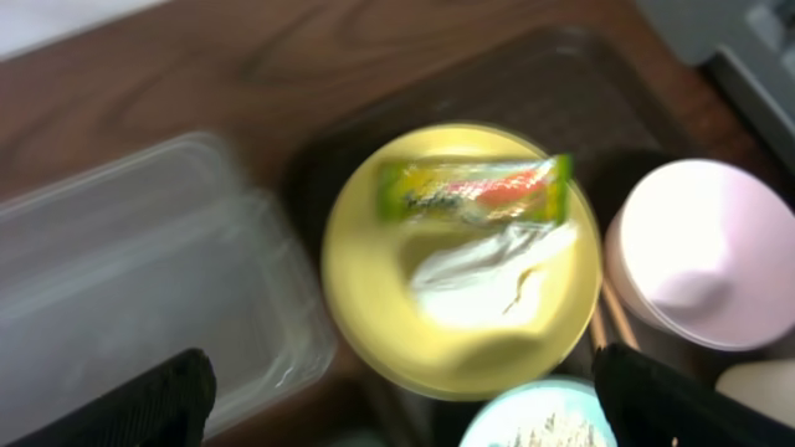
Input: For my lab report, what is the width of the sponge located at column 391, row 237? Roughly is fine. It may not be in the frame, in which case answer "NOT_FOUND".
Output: NOT_FOUND
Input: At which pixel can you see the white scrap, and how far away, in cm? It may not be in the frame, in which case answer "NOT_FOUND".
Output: column 491, row 273, 26 centimetres
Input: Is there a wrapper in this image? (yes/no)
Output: yes
